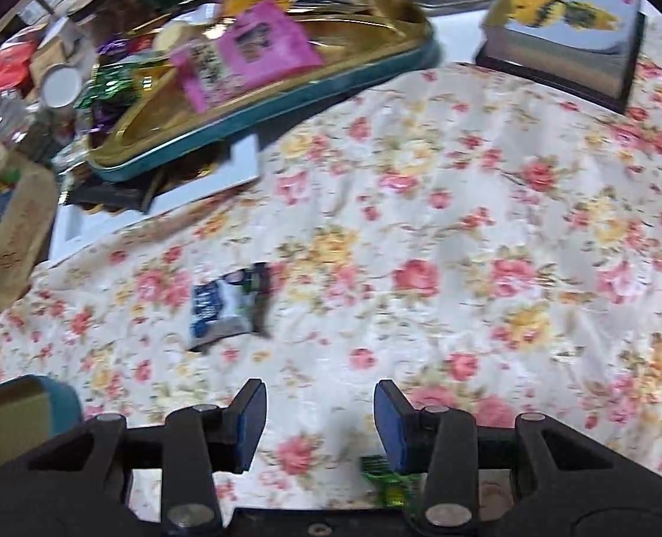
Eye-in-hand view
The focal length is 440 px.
How far does the boxed book at (565, 38) sit from the small green candy at (386, 482) (centimetres)?
About 31.3 cm
Does point (509, 395) sit beyond the 13 cm mark from the camera? Return a boolean.
True
What's the z-distance of the small green candy at (386, 482) from the camera (centimetres)?
About 20.3 cm
Where along the depth axis is the boxed book at (565, 38), counting from the camera (centimetres)?
About 25.3 cm
How far does point (293, 376) lie from the point of view of this shot (centimetres)?
About 25.8 cm
How far is point (595, 15) to point (382, 229) (centimetres)?
About 24.8 cm
How far away from the viewer does point (190, 435) sit (centimetres)?
About 7.9 cm
Checking: how far is point (595, 15) from my camera right now (centimetres)?
About 25.5 cm
